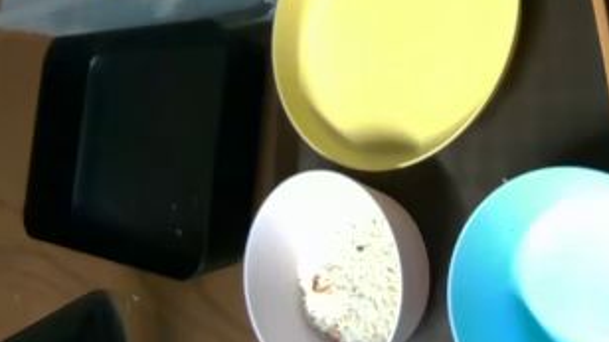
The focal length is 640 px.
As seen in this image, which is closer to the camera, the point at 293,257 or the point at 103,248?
the point at 293,257

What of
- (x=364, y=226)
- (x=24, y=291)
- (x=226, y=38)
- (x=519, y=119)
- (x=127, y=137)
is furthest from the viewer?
(x=24, y=291)

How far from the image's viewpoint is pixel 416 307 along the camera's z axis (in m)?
0.357

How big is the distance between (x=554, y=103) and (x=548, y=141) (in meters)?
0.020

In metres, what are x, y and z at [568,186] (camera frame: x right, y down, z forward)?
(0.121, 0.008, 0.283)

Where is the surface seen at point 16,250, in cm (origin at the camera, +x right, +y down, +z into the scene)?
(-29.6, 8.0, 72.8)

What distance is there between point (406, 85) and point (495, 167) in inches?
3.07

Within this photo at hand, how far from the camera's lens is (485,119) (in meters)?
0.348

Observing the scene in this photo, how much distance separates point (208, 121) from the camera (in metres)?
0.517

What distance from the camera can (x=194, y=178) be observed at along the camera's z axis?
52.4cm

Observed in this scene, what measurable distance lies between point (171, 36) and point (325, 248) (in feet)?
0.746

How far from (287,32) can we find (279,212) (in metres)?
0.126

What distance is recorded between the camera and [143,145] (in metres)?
0.577

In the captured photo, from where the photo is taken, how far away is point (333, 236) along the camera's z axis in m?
0.404

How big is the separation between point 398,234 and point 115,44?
0.376 m

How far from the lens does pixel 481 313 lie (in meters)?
0.312

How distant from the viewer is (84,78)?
650 mm

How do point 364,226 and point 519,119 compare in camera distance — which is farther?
point 364,226

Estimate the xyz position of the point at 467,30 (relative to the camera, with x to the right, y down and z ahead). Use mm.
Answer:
(94, -81, 356)

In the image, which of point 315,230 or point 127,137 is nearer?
point 315,230

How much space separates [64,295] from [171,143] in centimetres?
20.9

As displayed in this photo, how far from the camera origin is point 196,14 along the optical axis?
50.0cm

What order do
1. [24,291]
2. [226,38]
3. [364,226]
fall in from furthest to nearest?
[24,291] → [226,38] → [364,226]
